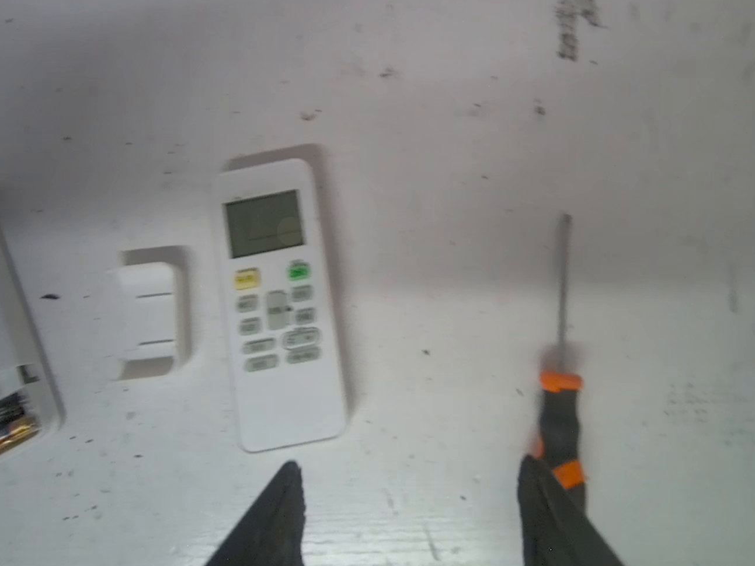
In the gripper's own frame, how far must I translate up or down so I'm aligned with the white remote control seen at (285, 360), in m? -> down: 0.039 m
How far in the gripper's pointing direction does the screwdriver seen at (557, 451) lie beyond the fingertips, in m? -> around 0.063 m
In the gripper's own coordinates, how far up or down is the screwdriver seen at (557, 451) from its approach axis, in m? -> down: 0.072 m
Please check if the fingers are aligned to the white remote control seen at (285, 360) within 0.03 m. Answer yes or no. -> no
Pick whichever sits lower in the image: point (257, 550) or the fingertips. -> point (257, 550)
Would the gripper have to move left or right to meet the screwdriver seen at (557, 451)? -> right
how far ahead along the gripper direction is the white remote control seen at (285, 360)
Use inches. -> around 3.4 in
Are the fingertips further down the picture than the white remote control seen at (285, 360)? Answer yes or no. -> yes
